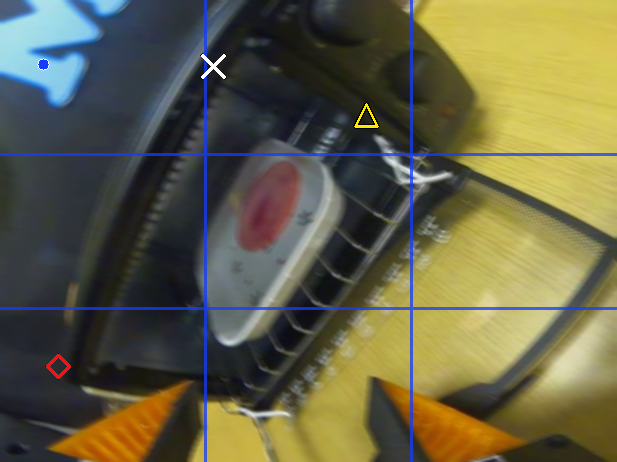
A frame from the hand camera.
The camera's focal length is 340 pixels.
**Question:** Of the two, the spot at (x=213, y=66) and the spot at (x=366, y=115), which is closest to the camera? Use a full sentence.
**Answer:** Comparing the spot at (x=213, y=66) and the spot at (x=366, y=115), the smaller distance from the camera belongs to the spot at (x=213, y=66).

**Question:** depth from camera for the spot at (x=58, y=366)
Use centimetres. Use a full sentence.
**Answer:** In camera coordinates, the spot at (x=58, y=366) has a depth of 57.1cm.

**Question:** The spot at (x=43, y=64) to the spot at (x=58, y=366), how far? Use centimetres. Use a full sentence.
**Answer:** The real-world distance between the spot at (x=43, y=64) and the spot at (x=58, y=366) is approximately 73.3cm.

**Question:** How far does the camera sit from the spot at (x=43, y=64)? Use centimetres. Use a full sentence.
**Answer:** Looking through the camera, the spot at (x=43, y=64) is about 38.2cm away.

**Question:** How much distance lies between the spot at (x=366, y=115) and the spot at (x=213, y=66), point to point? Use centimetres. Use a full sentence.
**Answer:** The Euclidean distance from the spot at (x=366, y=115) to the spot at (x=213, y=66) measures 9.0cm.

